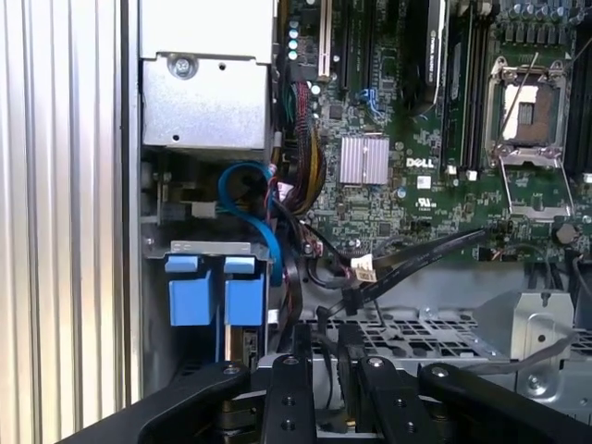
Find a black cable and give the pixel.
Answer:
(416, 260)

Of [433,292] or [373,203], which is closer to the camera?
[373,203]

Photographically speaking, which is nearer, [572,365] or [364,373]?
[364,373]

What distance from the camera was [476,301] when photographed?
0.37 meters

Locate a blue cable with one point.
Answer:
[224, 189]

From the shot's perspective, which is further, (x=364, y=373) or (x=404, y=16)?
(x=404, y=16)

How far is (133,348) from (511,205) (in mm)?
346

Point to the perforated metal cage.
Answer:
(416, 327)

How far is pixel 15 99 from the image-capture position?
0.33 meters

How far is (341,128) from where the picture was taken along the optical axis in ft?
1.09

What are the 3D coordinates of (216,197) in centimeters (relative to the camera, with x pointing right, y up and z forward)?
(-5.9, 2.1, 27.1)

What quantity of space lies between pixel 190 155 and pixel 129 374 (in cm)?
13.1

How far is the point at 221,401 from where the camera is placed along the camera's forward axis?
0.345ft

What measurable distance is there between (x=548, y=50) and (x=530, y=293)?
23.1 cm

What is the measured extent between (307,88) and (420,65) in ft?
0.29

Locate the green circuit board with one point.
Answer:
(370, 213)

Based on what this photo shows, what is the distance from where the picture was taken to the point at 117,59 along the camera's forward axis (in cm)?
33.6

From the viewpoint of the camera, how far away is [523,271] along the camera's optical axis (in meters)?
0.37

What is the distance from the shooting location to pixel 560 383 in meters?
0.29

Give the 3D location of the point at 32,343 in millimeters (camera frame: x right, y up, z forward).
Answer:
(-258, -115, 354)

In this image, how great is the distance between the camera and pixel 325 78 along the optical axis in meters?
0.32
